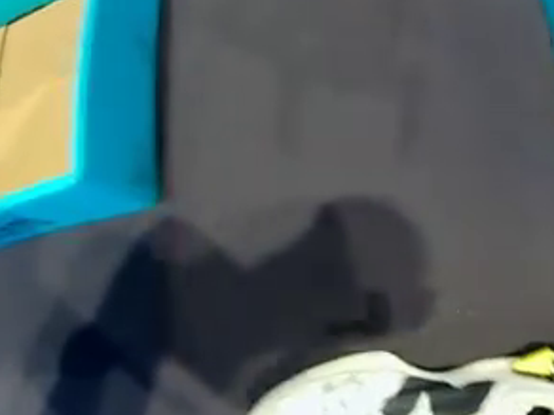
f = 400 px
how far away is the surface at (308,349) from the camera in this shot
0.327 m

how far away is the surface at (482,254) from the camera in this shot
0.322 m

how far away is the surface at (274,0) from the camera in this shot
0.365 m

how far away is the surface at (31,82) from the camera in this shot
0.379 m

